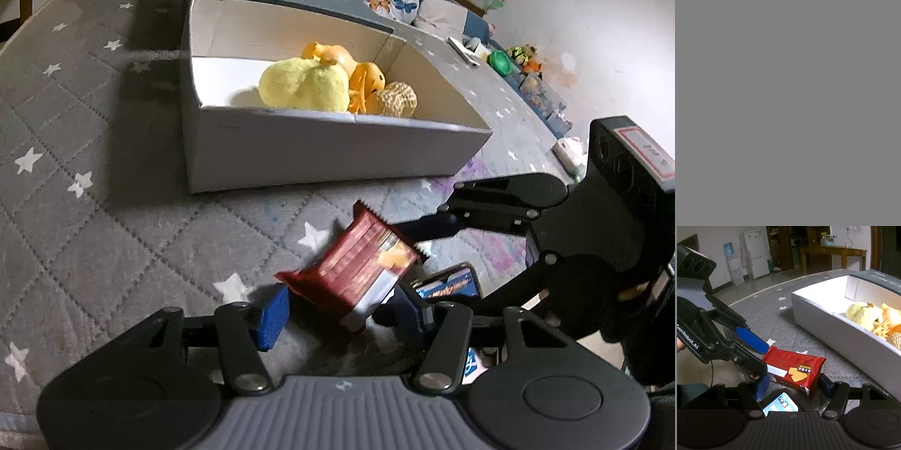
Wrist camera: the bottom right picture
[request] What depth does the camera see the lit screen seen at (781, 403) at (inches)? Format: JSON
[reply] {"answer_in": 5.1}
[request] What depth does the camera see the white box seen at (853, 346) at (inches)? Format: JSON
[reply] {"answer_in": 5.9}
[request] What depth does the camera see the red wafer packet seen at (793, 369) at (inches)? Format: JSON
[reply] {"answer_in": 5.7}
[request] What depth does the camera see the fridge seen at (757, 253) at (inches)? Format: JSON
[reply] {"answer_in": 110.8}
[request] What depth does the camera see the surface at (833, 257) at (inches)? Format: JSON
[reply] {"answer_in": 78.7}
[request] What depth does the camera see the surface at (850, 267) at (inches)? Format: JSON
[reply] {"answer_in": 72.7}
